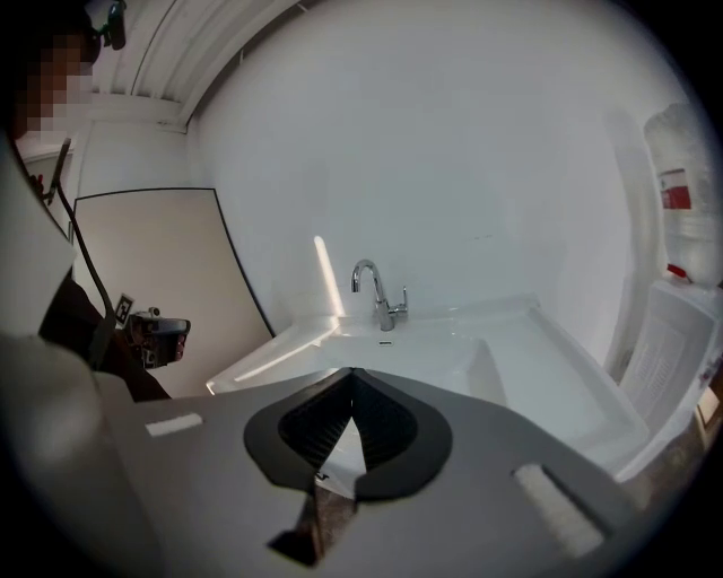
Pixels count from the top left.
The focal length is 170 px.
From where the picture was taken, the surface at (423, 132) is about 16.6 in away.
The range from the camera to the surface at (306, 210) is 26.3 in.
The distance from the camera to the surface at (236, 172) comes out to 30.4 in.
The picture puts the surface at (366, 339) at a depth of 23.8 in.
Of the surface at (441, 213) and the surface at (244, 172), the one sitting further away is the surface at (244, 172).
